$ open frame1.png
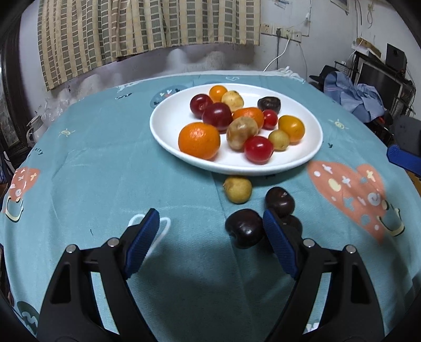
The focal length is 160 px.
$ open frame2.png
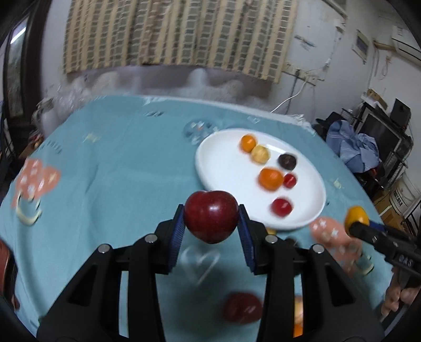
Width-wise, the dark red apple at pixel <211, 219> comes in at 3.6cm.
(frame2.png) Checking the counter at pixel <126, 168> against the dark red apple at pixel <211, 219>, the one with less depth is the dark red apple.
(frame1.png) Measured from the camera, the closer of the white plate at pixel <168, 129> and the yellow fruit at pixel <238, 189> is the yellow fruit.
